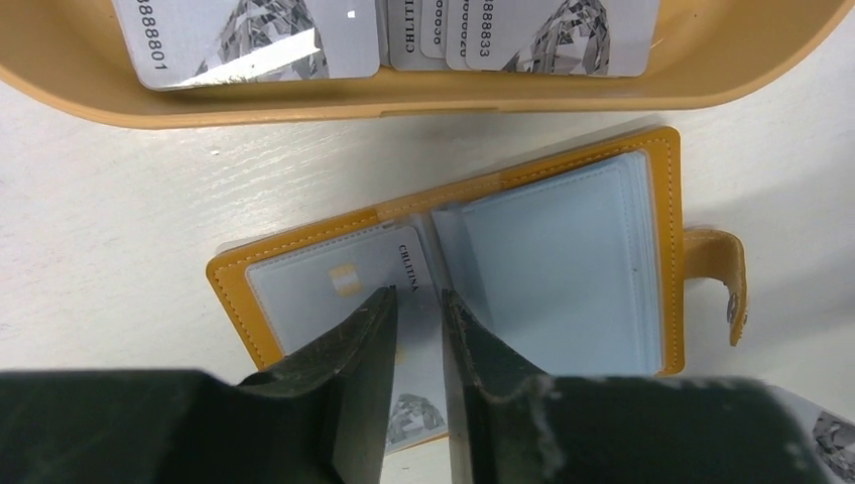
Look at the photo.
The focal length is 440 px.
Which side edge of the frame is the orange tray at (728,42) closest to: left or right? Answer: right
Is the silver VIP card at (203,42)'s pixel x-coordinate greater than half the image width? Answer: no
